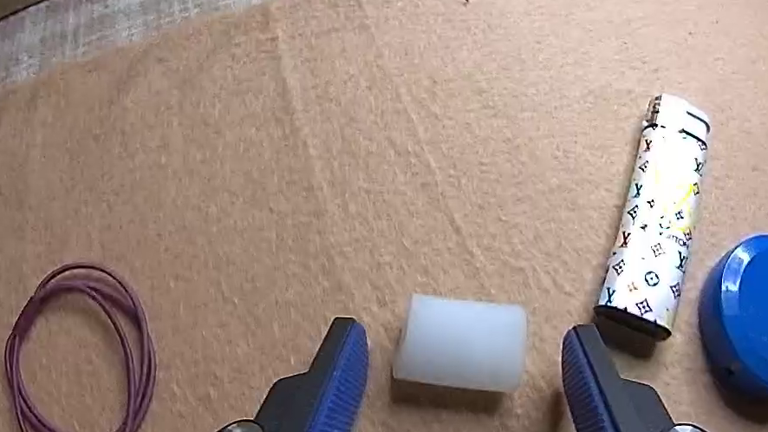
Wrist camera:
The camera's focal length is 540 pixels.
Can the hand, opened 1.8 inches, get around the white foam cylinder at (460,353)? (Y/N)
Y.

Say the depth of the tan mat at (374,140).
About 6.7 inches.

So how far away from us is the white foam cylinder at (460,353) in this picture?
About 5.0 inches.

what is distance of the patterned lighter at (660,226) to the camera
About 6.1 inches.

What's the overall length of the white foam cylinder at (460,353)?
About 1.2 inches.

